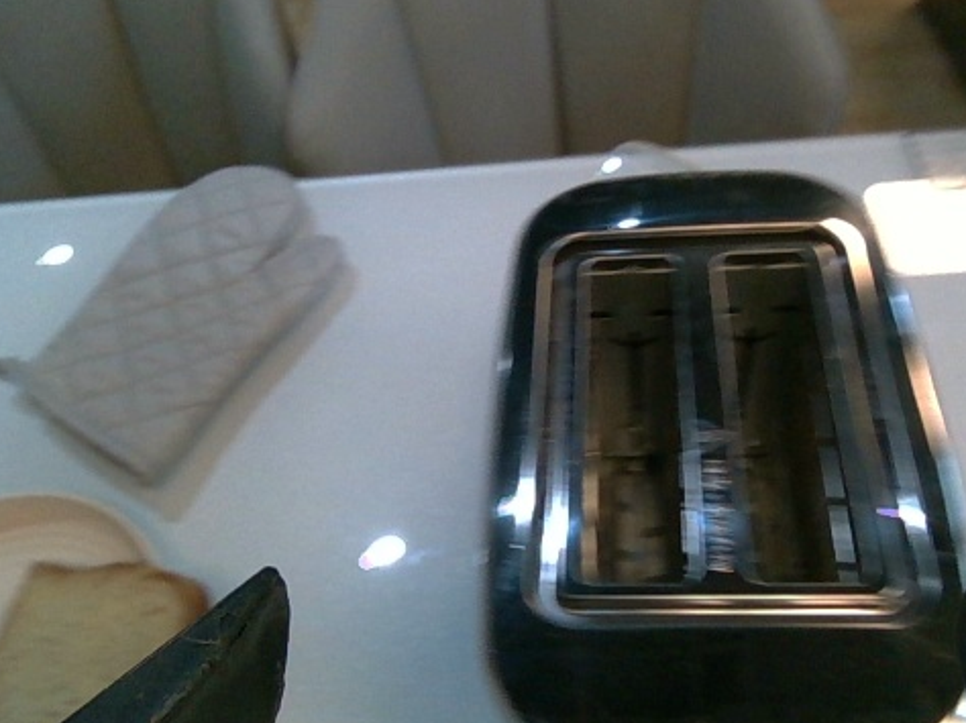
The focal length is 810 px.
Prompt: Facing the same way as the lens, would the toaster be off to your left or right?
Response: right

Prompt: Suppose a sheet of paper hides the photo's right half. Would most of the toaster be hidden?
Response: yes

